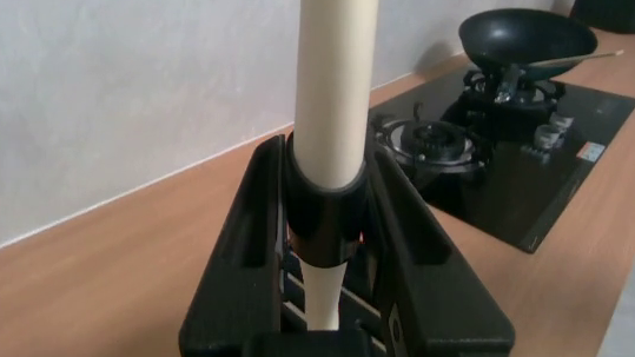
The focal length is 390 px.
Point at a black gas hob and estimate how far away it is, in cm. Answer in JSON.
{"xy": [496, 156], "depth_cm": 69.2}
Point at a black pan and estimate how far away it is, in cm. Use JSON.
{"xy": [517, 38], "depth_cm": 93.0}
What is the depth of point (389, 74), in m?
0.964
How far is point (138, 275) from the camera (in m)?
0.476
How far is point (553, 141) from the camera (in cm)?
71.1
